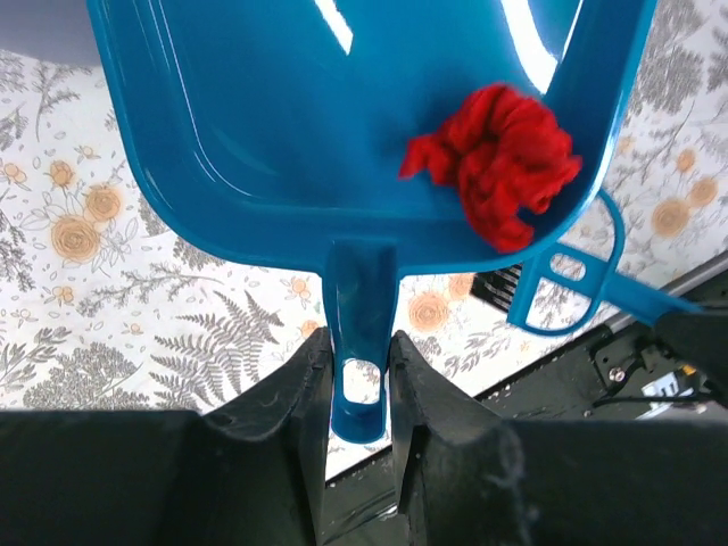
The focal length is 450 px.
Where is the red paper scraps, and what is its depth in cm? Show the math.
Pixel: (501, 159)
Endpoints: (445, 121), (550, 201)
Span in the image = √((550 - 445)² + (201 - 121)²) = 132 px
Real span ≈ 3.3 cm
Depth = focal length × real span / span in the image = 450 × 3.3 / 132 = 11.2 cm
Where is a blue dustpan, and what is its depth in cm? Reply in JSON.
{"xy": [284, 125], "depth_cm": 12.0}
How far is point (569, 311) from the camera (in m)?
0.453
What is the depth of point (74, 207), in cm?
37.8
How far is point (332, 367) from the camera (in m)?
0.122
